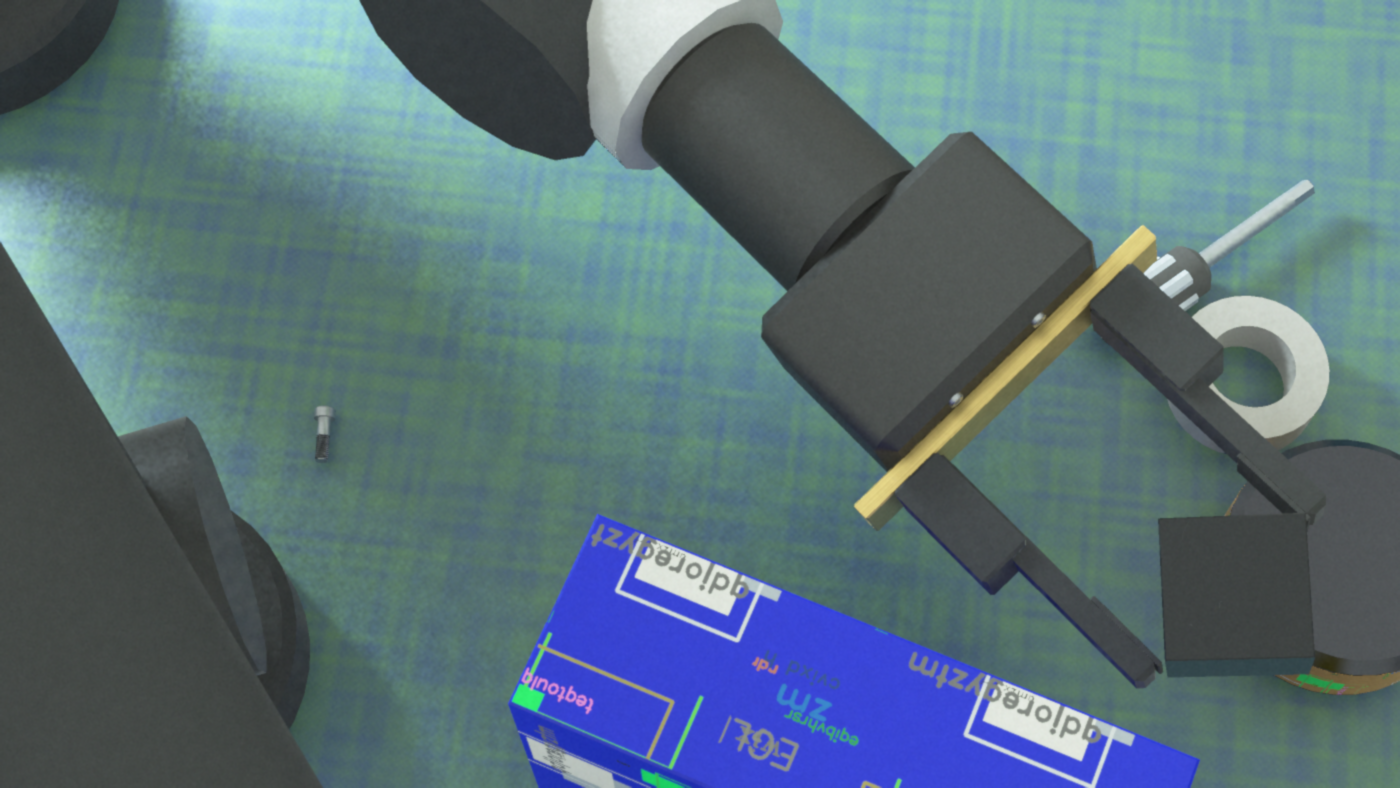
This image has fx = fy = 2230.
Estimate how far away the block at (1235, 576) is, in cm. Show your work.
Actual span: about 4.8 cm
Edge pixels: (1233, 515), (1240, 675)
Span in pixels = sqrt((1240 - 1233)^2 + (675 - 515)^2) = 160 px
Depth = focal length * actual span / span in pixels = 2230 * 4.8 / 160 = 66.9 cm
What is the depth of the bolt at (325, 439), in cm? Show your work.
Actual span: about 2.1 cm
Edge pixels: (325, 406), (325, 462)
Span in pixels = 462 - 406 = 56 px
Depth = focal length * actual span / span in pixels = 2230 * 2.1 / 56 = 83.6 cm
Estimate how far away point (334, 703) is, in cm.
78.1
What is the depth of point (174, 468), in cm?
67.2
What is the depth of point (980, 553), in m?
0.65
